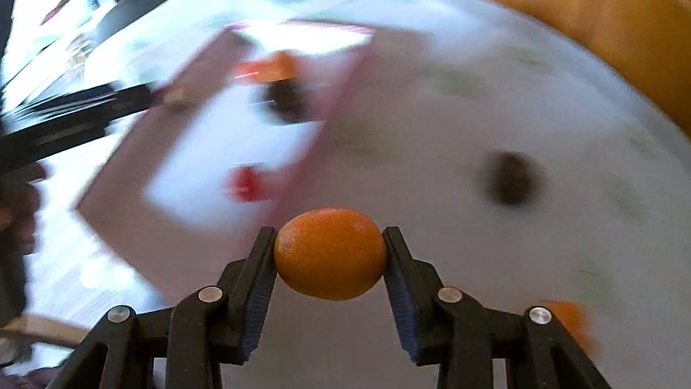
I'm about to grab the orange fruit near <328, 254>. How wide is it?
around 3.8 cm
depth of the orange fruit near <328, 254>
around 9.5 cm
